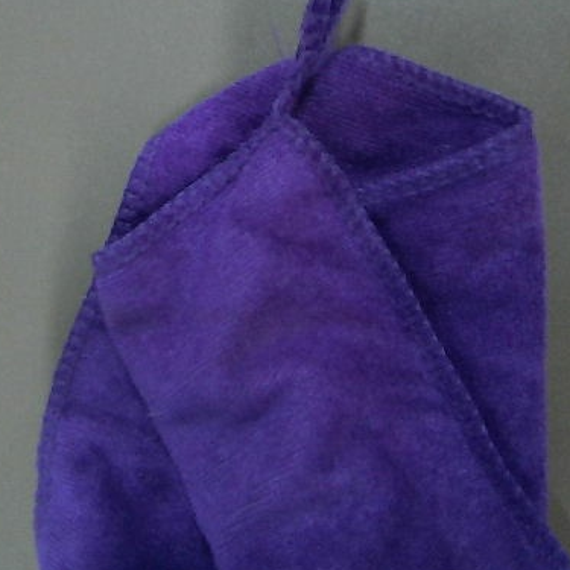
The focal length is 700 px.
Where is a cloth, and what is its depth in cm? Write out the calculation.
Position in the image: (297, 392)
Edge pixels: (99, 250), (543, 250)
Size in the image = 543 − 99 = 444 px
Physical size ≈ 10.4 cm
Depth = focal length × physical size / size in the image = 700 × 10.4 / 444 = 16.4 cm
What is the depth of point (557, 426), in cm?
17.6
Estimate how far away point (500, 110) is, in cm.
16.9
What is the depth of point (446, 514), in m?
0.161
